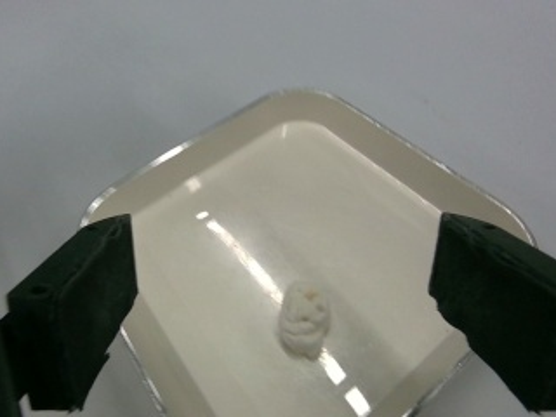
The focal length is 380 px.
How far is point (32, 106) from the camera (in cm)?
26.1
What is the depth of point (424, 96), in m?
0.220
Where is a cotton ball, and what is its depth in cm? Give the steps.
Location: (304, 308)
Endpoints: (293, 351), (314, 287)
Size in the image = √((314 − 293)² + (351 − 287)²) = 67 px
Physical size ≈ 2.5 cm
Depth = focal length × physical size / size in the image = 380 × 2.5 / 67 = 14.2 cm
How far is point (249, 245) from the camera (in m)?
0.173
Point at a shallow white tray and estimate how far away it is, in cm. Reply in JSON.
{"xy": [299, 195], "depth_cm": 18.7}
